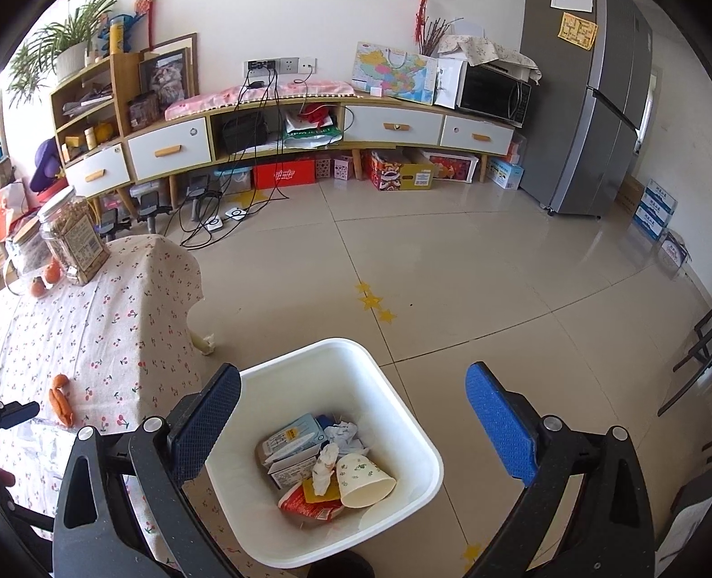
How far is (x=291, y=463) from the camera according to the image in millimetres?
376

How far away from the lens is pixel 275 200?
1089 millimetres

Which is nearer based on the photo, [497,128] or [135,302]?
[135,302]

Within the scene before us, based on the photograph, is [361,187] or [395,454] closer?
[395,454]

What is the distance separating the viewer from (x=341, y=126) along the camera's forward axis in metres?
1.017

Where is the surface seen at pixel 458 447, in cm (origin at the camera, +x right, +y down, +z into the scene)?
(20.9, 32.2, 47.5)

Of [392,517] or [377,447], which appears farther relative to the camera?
[377,447]

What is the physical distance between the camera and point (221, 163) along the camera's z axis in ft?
3.305

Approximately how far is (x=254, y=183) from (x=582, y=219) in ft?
6.436

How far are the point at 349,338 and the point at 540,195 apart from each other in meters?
1.424

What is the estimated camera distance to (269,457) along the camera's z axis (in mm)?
373

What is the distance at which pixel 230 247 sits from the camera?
33.94 inches

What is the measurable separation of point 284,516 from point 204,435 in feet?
1.376

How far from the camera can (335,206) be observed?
107.5 centimetres

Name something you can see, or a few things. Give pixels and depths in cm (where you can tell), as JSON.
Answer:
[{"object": "fridge", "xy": [594, 107]}, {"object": "bin", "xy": [309, 350], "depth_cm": 32.2}, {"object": "low cabinet", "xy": [287, 129], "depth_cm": 99.7}]

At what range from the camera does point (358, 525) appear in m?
0.285

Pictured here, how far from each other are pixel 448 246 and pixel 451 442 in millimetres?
668

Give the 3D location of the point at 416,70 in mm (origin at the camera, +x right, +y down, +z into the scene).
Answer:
(300, -1081, 1037)
